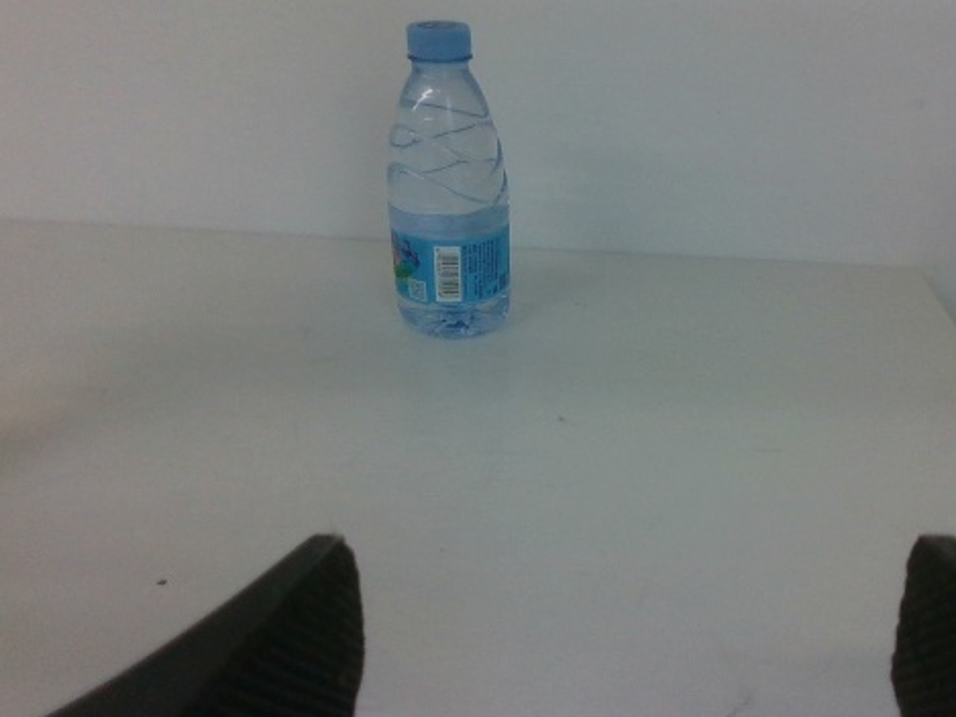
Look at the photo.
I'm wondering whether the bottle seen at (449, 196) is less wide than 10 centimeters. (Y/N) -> Y
